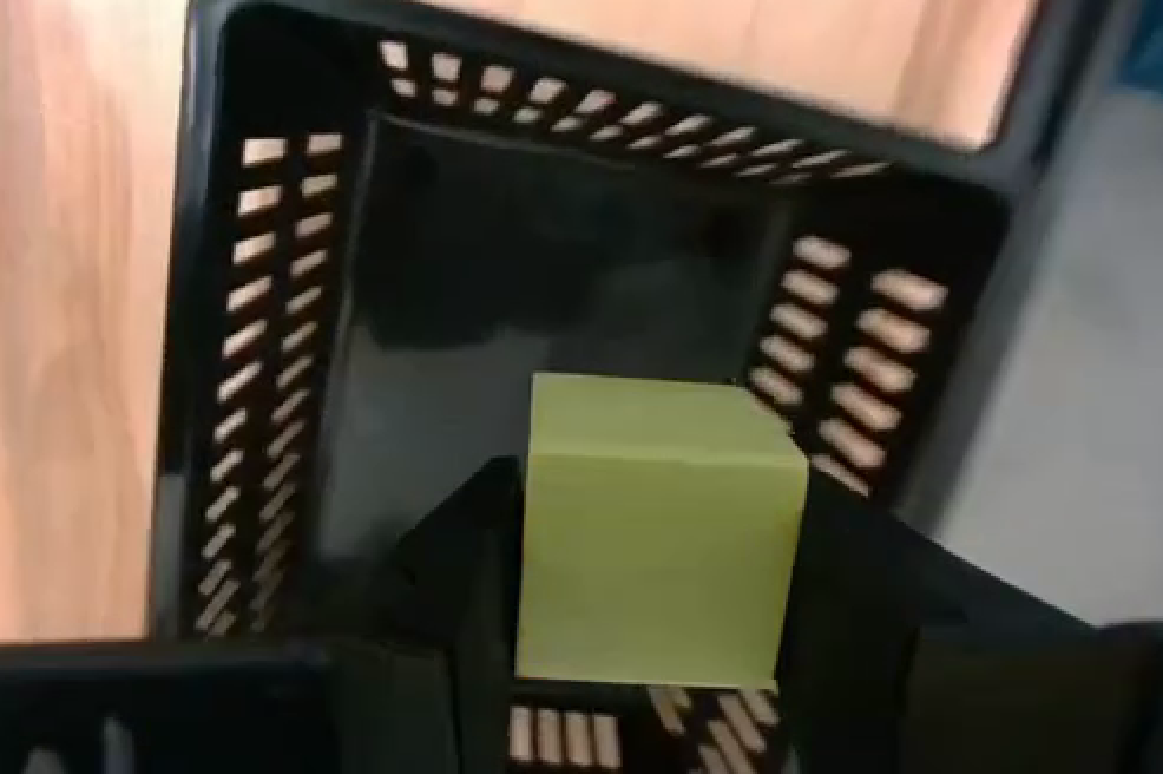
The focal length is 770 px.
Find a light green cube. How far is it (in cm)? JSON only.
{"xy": [654, 517], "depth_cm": 8.4}
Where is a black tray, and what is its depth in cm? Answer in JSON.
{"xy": [267, 279], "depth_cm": 12.1}
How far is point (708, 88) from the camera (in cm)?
9.6
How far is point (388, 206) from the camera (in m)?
0.148
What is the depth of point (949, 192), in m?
0.110
